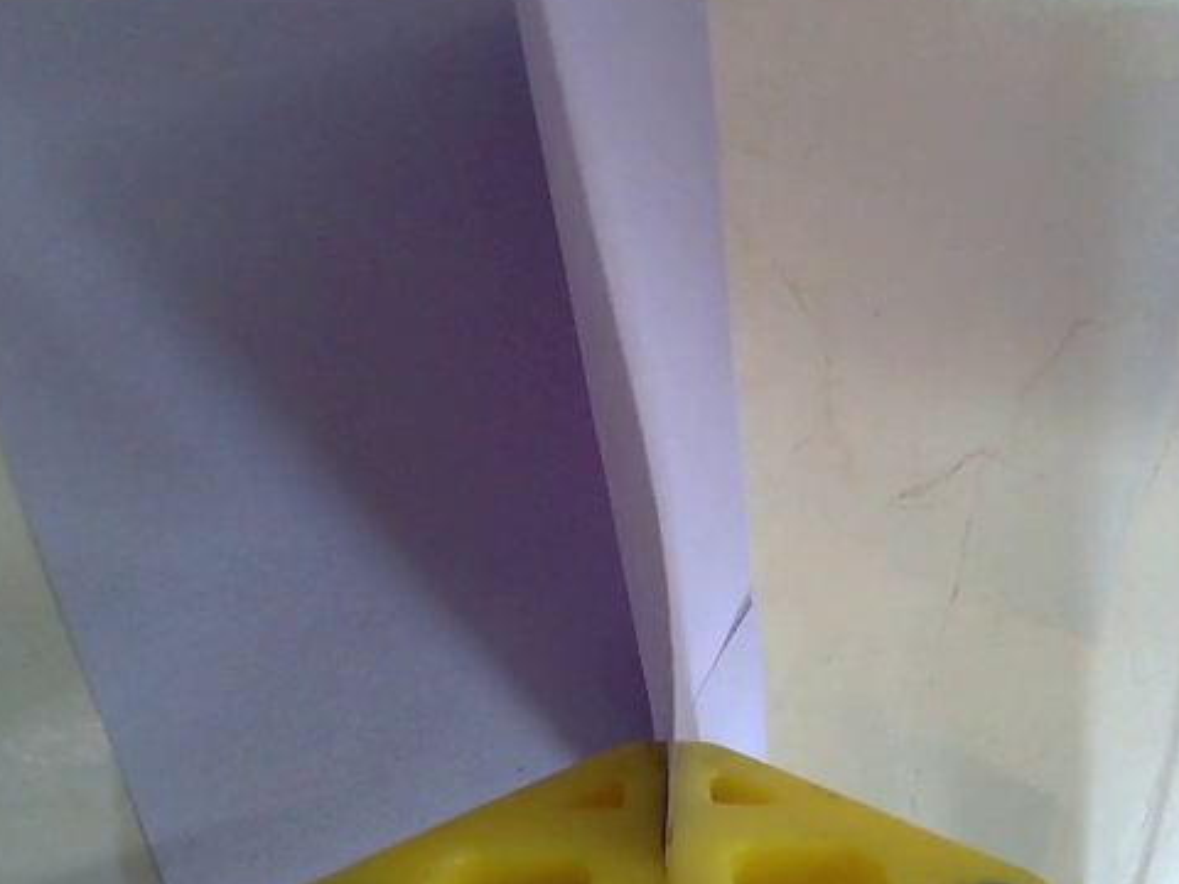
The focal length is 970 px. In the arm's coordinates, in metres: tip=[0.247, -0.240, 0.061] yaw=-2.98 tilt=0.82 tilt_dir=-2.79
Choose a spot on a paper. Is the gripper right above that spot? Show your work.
Paper: at (239, 224)
Going straight down, the gripper lands at: (411, 635)
Offset right in the image ≈ -0.015 m
Offset up in the image ≈ 0.053 m
Image right, in the arm's axes = (cos(yaw), sin(yaw)) = (cos(-2.98), sin(-2.98)) = (-0.987, -0.161)
Image up, in the arm's axes = (-sin(yaw), cos(yaw)) = (0.161, -0.987)
Move = offset right × image right + offset up × image up = -0.015 × (-0.987, -0.161) + 0.053 × (0.161, -0.987) = (0.023, -0.050) m
Target = tip + move = (0.247, -0.240) + (0.023, -0.050) = (0.270, -0.290) m
Length of the move = √(0.023² + (-0.050)²) = 0.055 m
Lined up (within 0.02 m)? 0.055 ≥ 0.02, so no
